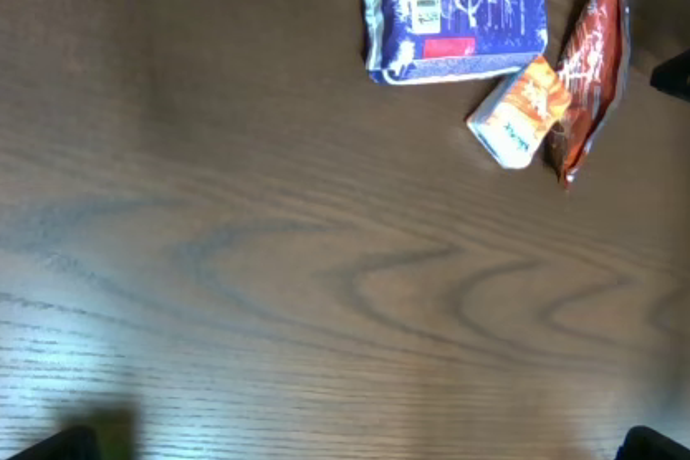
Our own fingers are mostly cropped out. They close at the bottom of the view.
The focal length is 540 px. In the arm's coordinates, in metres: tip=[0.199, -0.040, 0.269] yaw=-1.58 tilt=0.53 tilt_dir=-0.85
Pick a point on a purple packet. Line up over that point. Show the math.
Purple packet: pixel (457, 17)
Where the gripper would land: (181, 272)
Offset right in the image ≈ 0.168 m
Offset up in the image ≈ 0.167 m
Image right, in the arm's axes = (cos(yaw), sin(yaw)) = (cos(-1.58), sin(-1.58)) = (-0.009, -1.000)
Image up, in the arm's axes = (-sin(yaw), cos(yaw)) = (1.000, -0.009)
Move = offset right × image right + offset up × image up = 0.168 × (-0.009, -1.000) + 0.167 × (1.000, -0.009) = (0.165, -0.170) m
Goal = tip + move = (0.199, -0.040) + (0.165, -0.170) = (0.364, -0.210) m
Distance to move = √(0.165² + (-0.170)²) = 0.237 m
Lined up before the move (within 0.02 m)? 0.237 ≥ 0.02, so no
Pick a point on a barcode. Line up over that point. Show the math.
Barcode: pixel (421, 7)
Where the gripper would land: (181, 272)
Offset right in the image ≈ 0.141 m
Offset up in the image ≈ 0.169 m
Image right, in the arm's axes = (cos(yaw), sin(yaw)) = (cos(-1.58), sin(-1.58)) = (-0.009, -1.000)
Image up, in the arm's axes = (-sin(yaw), cos(yaw)) = (1.000, -0.009)
Move = offset right × image right + offset up × image up = 0.141 × (-0.009, -1.000) + 0.169 × (1.000, -0.009) = (0.168, -0.143) m
Goal = tip + move = (0.199, -0.040) + (0.168, -0.143) = (0.367, -0.183) m
Distance to move = √(0.168² + (-0.143)²) = 0.221 m
Lined up before the move (within 0.02 m)? 0.221 ≥ 0.02, so no
